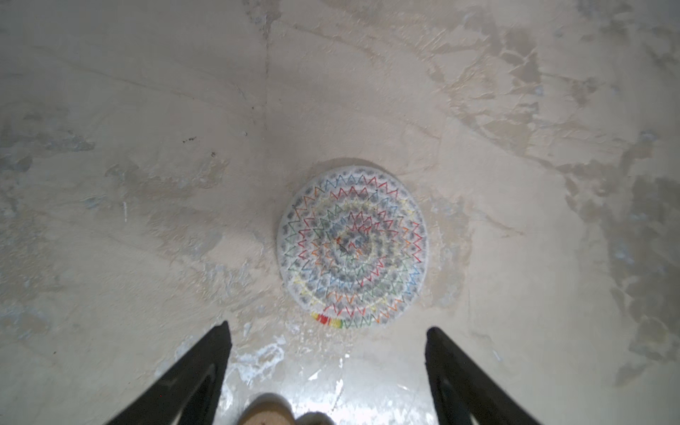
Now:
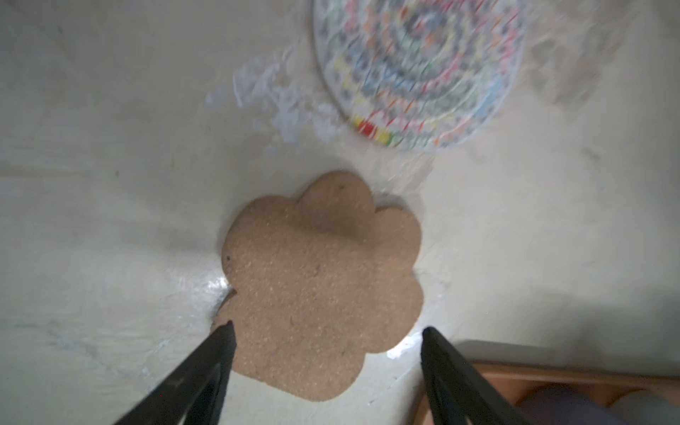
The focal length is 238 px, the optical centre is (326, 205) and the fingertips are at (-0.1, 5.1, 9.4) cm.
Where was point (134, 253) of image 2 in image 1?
out of view
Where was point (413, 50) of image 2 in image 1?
[349, 260]
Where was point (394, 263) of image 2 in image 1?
out of view
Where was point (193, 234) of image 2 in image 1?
out of view
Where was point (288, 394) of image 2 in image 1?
out of view
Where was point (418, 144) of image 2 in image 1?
[364, 324]
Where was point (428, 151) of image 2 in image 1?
[372, 329]
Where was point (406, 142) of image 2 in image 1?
[354, 325]
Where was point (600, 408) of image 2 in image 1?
out of view
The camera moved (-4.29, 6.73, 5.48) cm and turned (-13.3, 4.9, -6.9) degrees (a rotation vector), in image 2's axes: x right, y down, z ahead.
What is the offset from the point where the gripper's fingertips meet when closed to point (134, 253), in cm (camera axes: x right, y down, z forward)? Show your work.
In image 1: out of view, so can't triangulate
Depth by eye: about 11.7 cm
Right of the camera: about -9.4 cm
Down from the camera: about 2.2 cm
Offset = (right, down, depth) - fingertips = (-9.4, 2.2, 11.7) - (-0.1, 5.1, 9.4) = (-9.3, -2.9, 2.3) cm
Would closing now pinch that exact spot? no
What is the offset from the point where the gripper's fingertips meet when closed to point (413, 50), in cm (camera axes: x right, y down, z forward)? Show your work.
In image 1: (349, 260)
Lens distortion: small, but non-square pixels can throw off triangulation
Depth by eye: about 11.3 cm
Right of the camera: about 4.2 cm
Down from the camera: about -6.9 cm
Offset = (right, down, depth) - fingertips = (4.2, -6.9, 11.3) - (-0.1, 5.1, 9.4) = (4.3, -12.0, 1.9) cm
Would closing now pinch that exact spot? no
